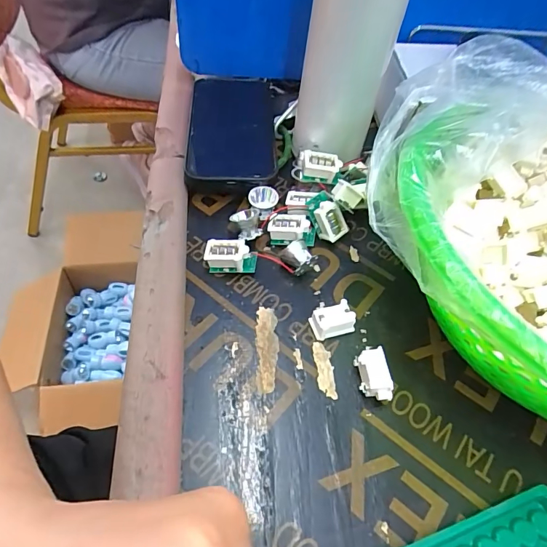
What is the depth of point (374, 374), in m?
0.233
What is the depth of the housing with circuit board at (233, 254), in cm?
28.5
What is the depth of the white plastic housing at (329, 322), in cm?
26.5
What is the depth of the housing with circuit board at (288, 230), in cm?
30.4
